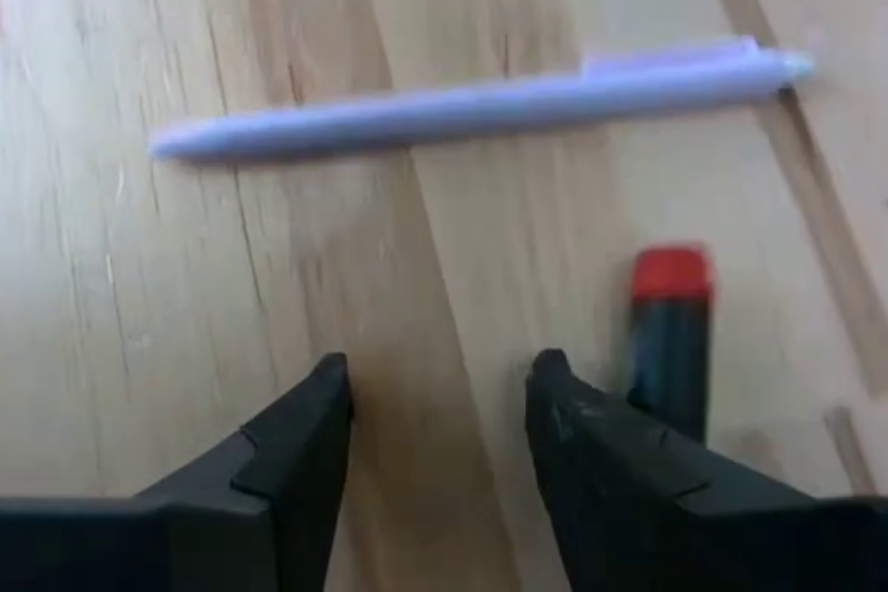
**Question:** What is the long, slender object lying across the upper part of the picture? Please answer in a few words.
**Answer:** A light purple pen

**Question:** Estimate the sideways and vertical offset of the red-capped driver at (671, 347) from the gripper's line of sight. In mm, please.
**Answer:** 41 to the right, 11 up

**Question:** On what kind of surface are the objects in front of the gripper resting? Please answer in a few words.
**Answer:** On a wooden surface

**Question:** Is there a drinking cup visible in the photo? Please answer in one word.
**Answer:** No

